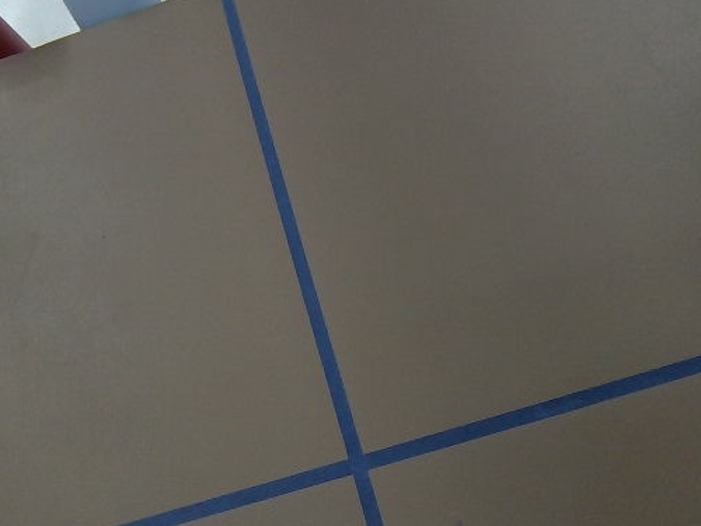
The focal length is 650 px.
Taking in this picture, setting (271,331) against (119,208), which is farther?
(119,208)

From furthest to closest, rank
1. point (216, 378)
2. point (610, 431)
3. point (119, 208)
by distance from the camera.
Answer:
point (119, 208) > point (216, 378) > point (610, 431)

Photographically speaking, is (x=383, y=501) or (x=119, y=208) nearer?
(x=383, y=501)

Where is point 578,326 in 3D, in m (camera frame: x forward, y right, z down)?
(0.419, 0.145, 0.040)

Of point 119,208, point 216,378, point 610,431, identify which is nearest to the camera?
point 610,431

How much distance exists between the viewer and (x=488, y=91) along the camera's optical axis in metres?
0.477

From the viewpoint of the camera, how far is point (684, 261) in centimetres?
42.2

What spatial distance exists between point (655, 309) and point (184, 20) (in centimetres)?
41.6

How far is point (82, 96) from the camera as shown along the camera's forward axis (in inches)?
20.60

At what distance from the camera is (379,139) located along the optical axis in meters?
0.478

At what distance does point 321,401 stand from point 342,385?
0.018 m

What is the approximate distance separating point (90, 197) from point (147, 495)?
0.225 m

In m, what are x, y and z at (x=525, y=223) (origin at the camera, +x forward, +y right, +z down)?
(0.444, 0.118, -0.026)

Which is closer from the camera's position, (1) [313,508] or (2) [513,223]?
(1) [313,508]

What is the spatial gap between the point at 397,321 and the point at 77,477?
23.9 centimetres

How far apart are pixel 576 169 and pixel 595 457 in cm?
19.0

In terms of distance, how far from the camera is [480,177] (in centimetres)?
45.8

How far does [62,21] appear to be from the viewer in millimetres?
622

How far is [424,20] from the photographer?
1.648 ft

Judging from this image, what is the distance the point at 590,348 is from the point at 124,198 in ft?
1.139

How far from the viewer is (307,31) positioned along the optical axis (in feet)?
1.685

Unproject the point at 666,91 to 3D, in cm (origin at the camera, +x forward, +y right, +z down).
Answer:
(45.9, 21.9, -11.8)

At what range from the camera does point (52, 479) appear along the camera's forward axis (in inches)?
17.08
